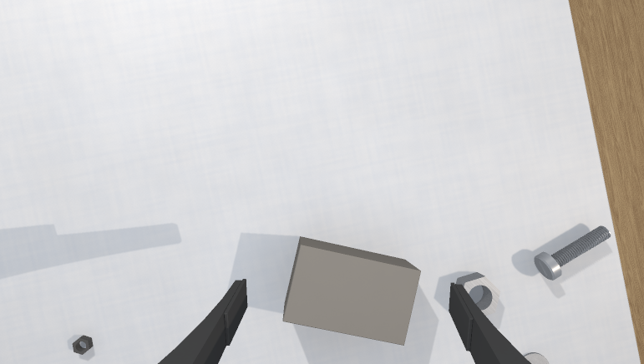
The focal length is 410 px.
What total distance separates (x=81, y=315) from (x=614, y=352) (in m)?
0.371

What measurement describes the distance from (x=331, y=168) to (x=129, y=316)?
16.3cm

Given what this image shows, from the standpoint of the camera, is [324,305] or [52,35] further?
[52,35]

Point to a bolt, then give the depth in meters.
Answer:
(569,253), 0.274 meters

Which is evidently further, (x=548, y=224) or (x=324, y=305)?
(x=548, y=224)

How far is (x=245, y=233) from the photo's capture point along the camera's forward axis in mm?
274

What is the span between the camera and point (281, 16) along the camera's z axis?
27.5cm

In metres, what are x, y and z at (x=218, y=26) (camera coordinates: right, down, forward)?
(-0.068, -0.103, 0.273)

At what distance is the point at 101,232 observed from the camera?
269 mm

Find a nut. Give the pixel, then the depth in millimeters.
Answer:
(488, 291), 276 millimeters

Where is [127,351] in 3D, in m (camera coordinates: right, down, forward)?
(-0.127, 0.111, 0.270)

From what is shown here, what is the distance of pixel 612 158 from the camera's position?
50.60 inches

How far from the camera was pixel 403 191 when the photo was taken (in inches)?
11.06

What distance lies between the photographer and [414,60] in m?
0.281

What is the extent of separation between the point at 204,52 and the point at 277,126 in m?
0.068

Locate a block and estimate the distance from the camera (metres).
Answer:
(351, 291), 0.241 metres

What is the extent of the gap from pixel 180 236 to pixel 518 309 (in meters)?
0.240

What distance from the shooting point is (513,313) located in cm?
28.6

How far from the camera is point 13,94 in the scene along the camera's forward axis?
0.870 feet
